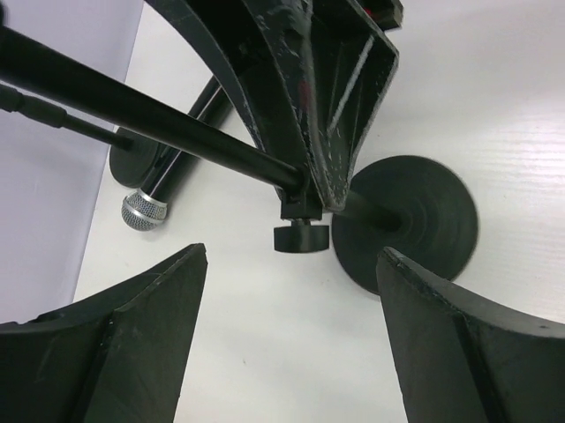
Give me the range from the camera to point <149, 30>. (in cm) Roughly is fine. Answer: 53 centimetres, roughly.
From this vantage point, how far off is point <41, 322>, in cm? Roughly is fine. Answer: Close to 7 centimetres.
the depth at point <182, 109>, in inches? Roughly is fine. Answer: Point <182, 109> sits about 18 inches away.
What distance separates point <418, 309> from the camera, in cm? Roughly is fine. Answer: Looks like 10 centimetres.
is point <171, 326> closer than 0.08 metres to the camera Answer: nope
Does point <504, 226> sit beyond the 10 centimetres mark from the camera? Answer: yep
